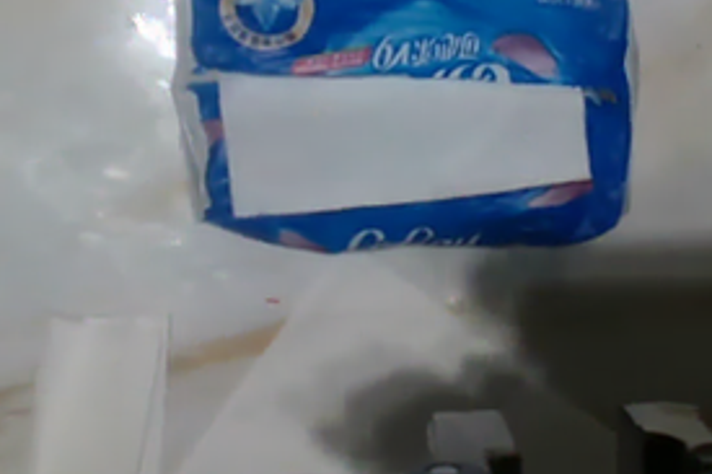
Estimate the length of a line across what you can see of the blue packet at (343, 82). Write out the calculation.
True size ≈ 14.8 cm
Opposite edges: (174, 82), (635, 82)
Apparent size = 635 - 174 = 461 px
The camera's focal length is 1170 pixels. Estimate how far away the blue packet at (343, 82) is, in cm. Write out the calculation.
Depth = focal length × true size / apparent size = 1170 × 14.8 / 461 = 37.6 cm
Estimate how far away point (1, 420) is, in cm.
41.1
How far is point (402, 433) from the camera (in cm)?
41.8
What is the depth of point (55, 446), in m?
0.412
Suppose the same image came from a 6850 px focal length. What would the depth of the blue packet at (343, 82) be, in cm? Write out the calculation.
Depth = focal length × true size / apparent size = 6850 × 14.8 / 461 = 219.9 cm
